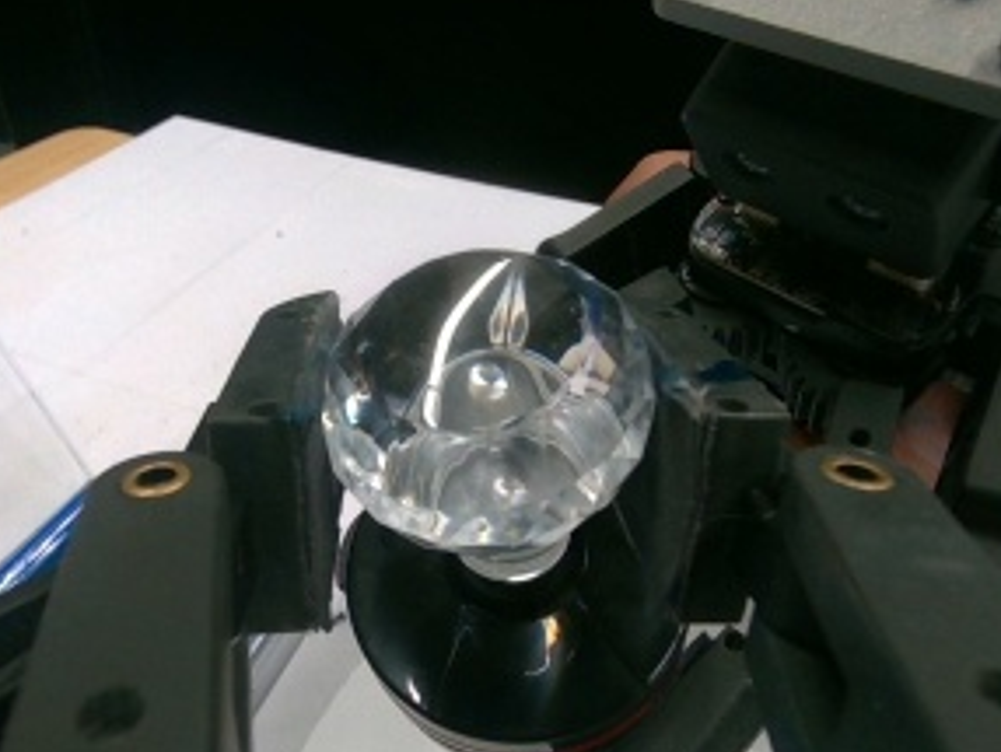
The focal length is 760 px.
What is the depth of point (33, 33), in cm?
118.6
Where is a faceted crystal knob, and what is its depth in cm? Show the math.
Pixel: (488, 369)
Opposite edges: (368, 512), (608, 292)
Apparent size = √((608 - 368)² + (512 - 292)²) = 326 px
Physical size ≈ 4.1 cm
Depth = focal length × physical size / apparent size = 760 × 4.1 / 326 = 9.6 cm
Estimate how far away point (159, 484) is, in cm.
7.7
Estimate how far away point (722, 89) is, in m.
0.115
